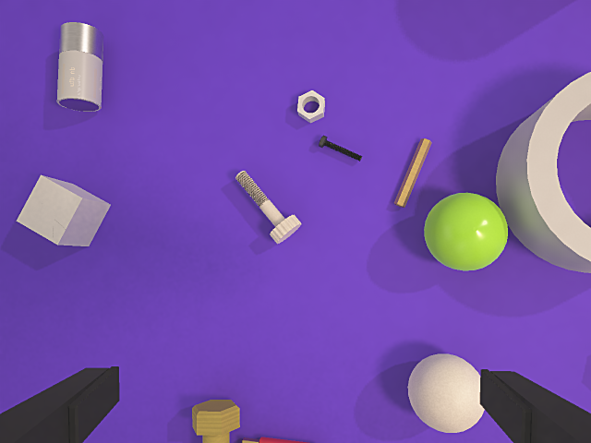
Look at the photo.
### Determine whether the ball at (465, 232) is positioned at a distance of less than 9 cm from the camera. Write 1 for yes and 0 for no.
0

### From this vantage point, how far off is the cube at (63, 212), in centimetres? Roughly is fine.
26 cm

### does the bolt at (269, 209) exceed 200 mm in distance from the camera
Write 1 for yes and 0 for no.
1

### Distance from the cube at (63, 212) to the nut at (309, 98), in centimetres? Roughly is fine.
16 cm

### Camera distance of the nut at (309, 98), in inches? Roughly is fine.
11 in

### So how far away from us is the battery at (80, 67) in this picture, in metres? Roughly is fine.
0.28 m

